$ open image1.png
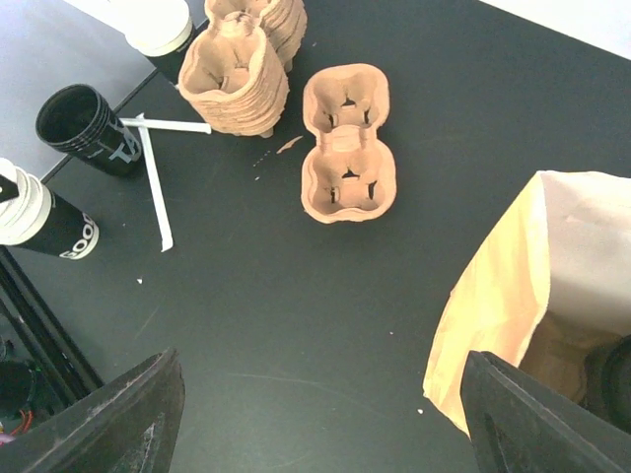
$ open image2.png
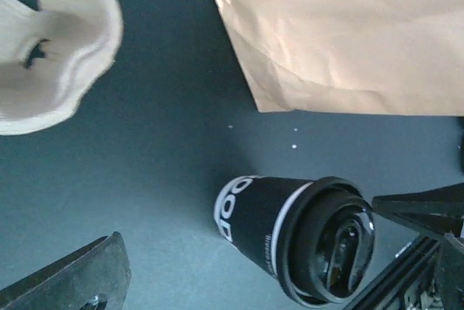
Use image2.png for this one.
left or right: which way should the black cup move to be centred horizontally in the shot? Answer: left
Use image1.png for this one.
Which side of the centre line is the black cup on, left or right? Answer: left
